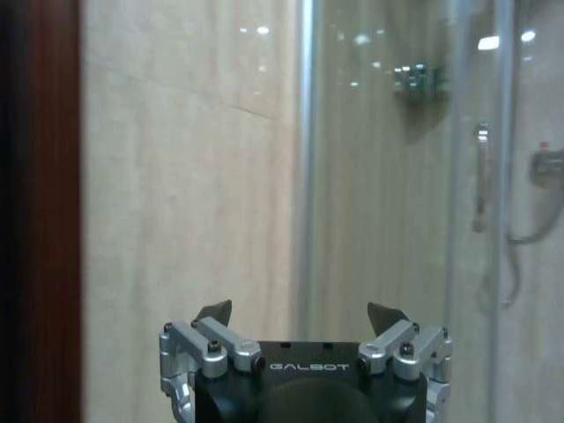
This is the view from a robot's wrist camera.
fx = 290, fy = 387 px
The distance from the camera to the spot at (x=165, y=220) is 528 millimeters.
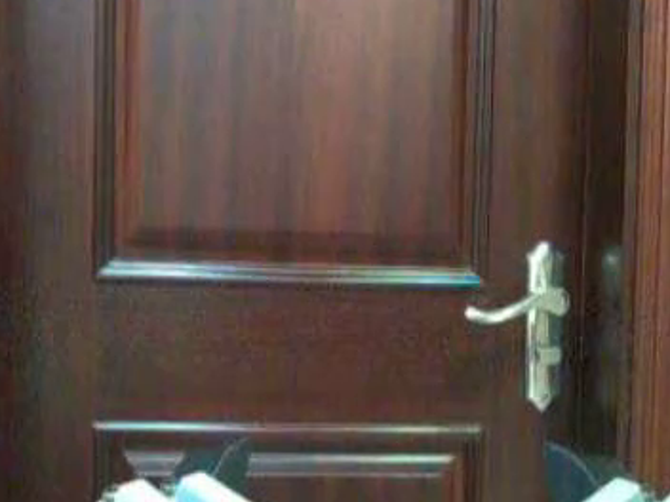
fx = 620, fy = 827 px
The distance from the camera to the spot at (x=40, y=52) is 682 millimeters.
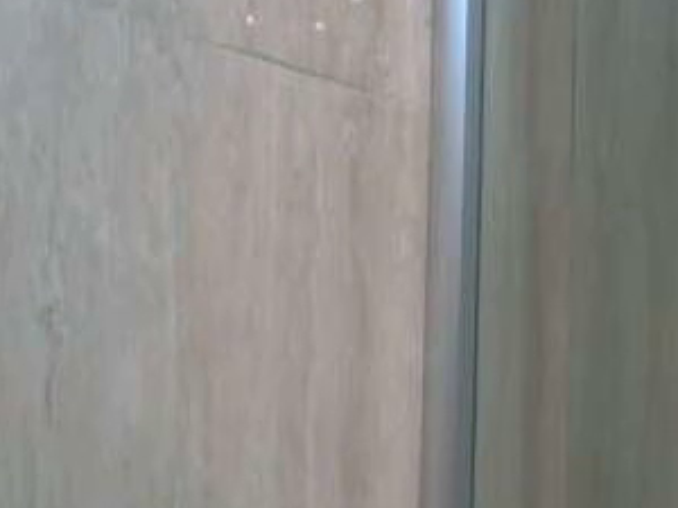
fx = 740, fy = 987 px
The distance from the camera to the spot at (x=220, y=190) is 540 millimeters.
